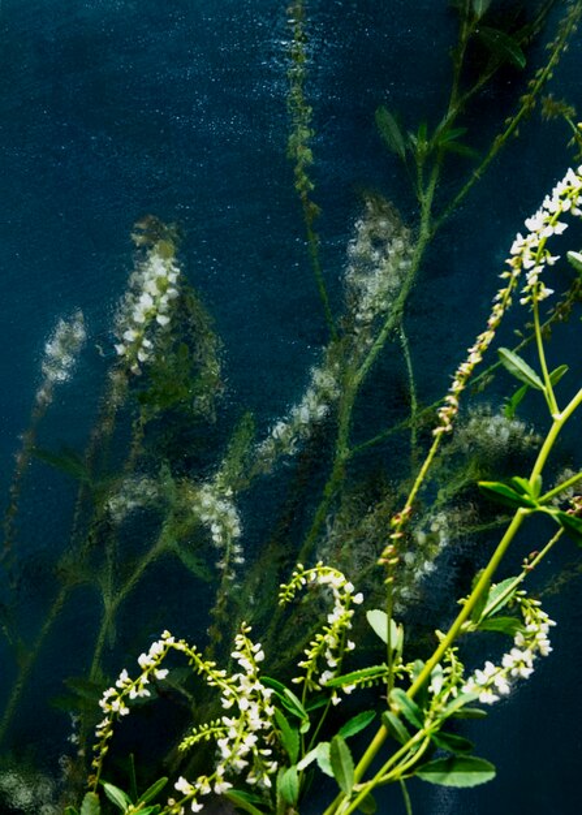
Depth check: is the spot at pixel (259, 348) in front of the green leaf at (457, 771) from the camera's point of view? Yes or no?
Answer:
no
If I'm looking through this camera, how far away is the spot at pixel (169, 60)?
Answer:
Its depth is about 0.733 m.
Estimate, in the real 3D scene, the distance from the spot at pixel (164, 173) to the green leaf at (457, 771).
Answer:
It's about 0.252 m.
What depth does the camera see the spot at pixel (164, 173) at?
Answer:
0.736 m, roughly.
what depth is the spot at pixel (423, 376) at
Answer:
Its depth is about 0.748 m.
